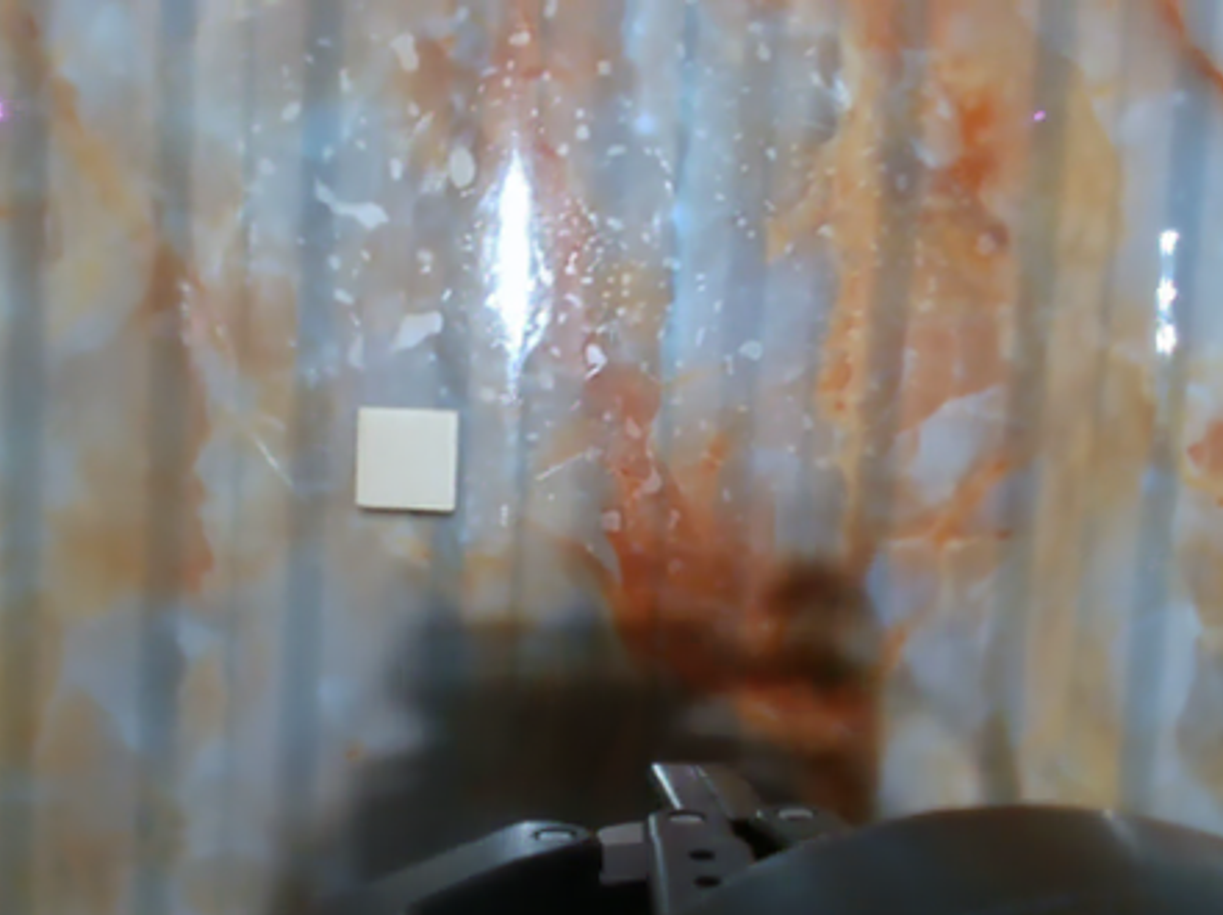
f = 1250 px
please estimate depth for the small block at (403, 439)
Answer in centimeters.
It's 37.2 centimeters away.
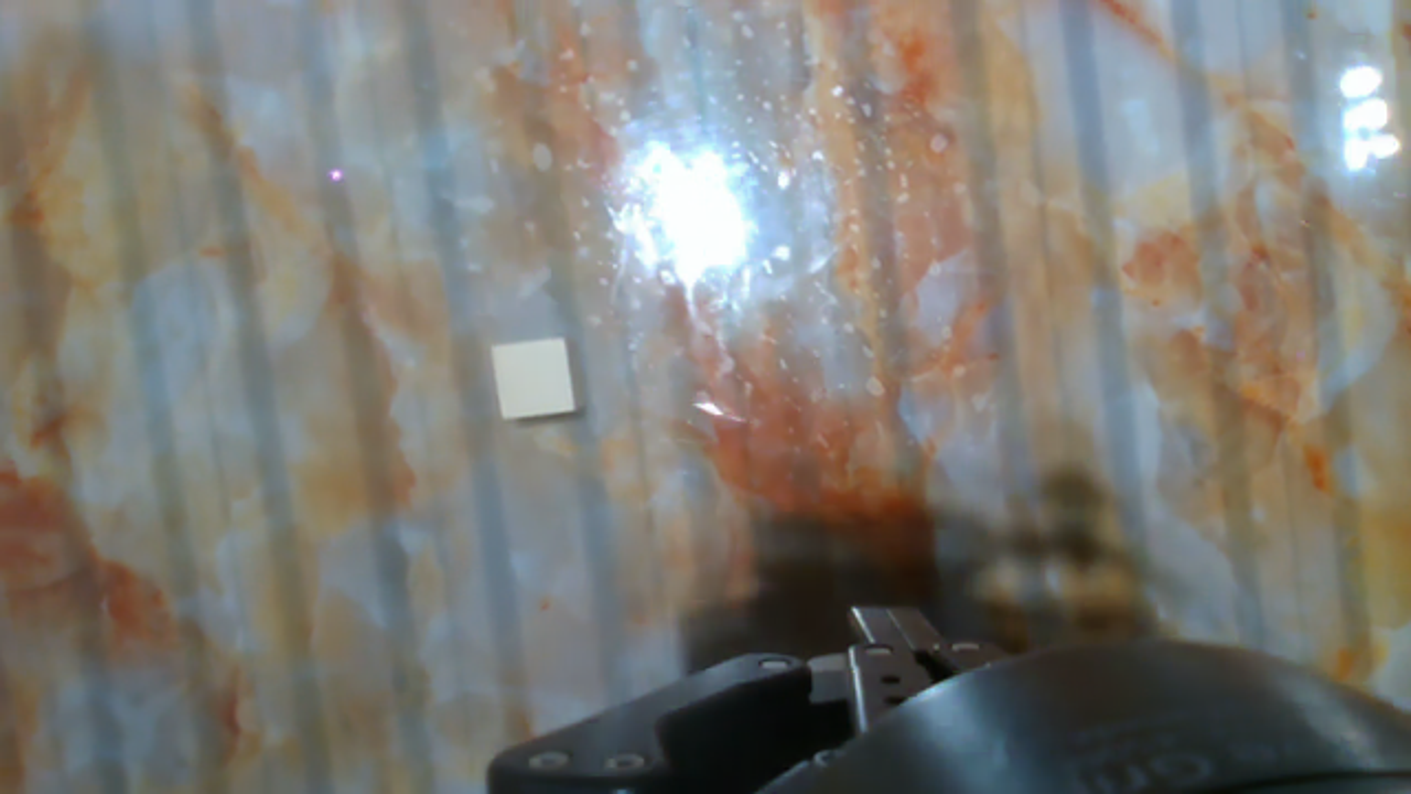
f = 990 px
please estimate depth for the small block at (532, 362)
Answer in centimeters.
It's 39.9 centimeters away.
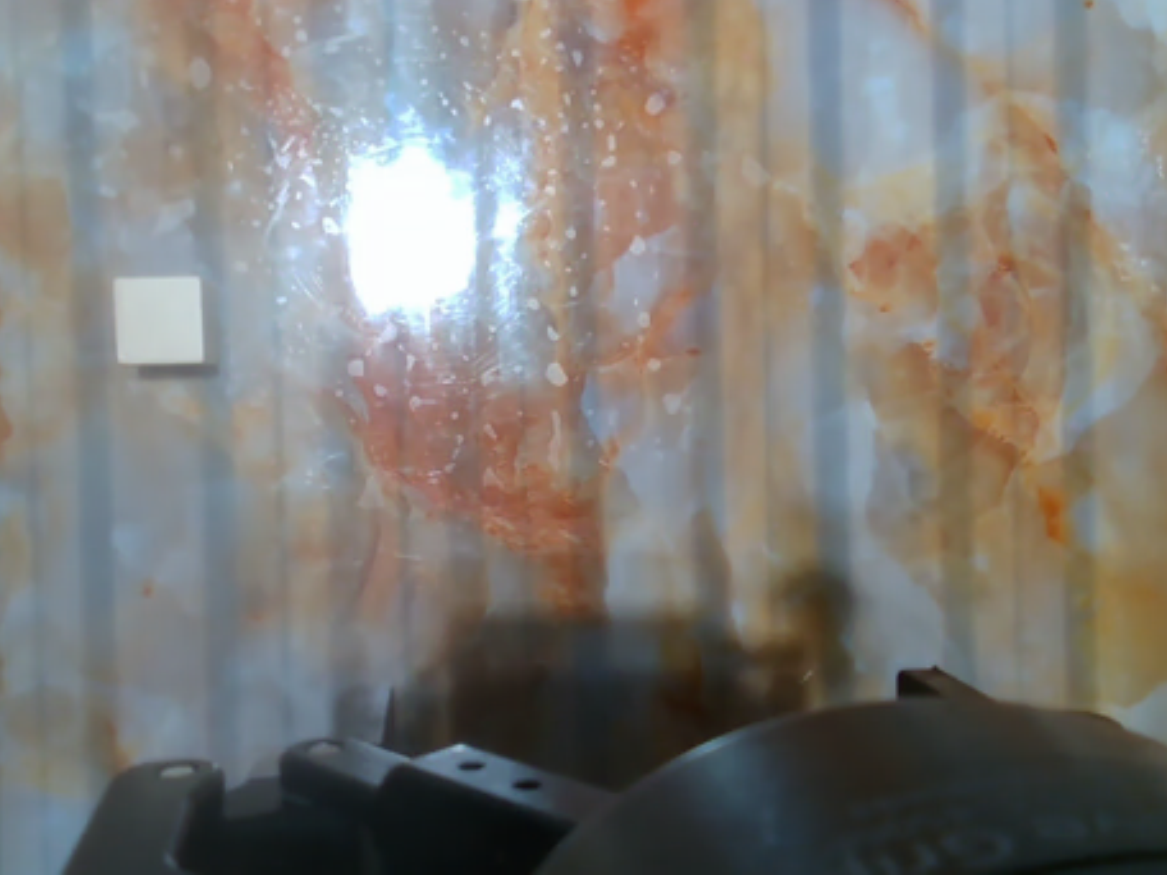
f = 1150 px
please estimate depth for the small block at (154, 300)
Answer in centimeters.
It's 39.9 centimeters away.
